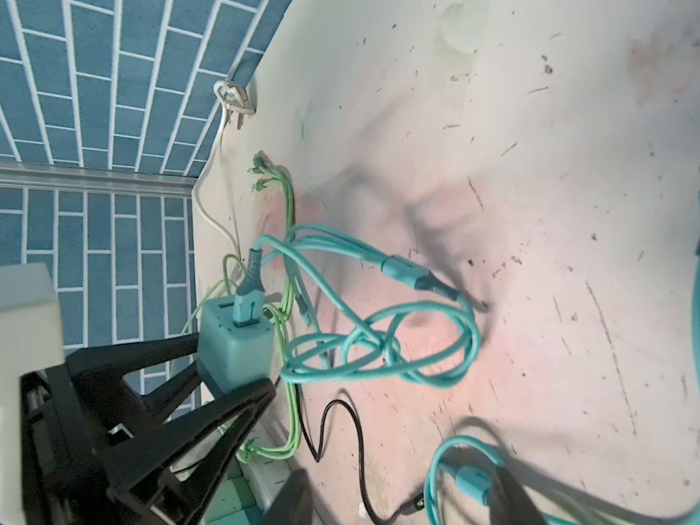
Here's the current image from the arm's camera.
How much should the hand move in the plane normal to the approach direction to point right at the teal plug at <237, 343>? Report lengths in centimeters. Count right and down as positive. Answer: [-7.7, 4.2]
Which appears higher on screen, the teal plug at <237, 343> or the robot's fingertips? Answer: the teal plug at <237, 343>
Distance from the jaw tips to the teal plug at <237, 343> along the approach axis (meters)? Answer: 0.104
